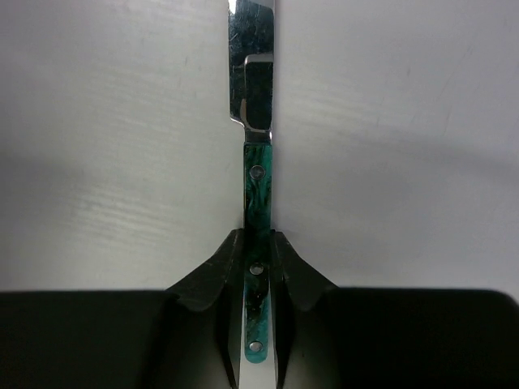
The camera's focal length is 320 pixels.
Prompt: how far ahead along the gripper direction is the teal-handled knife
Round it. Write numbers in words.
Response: Five centimetres.

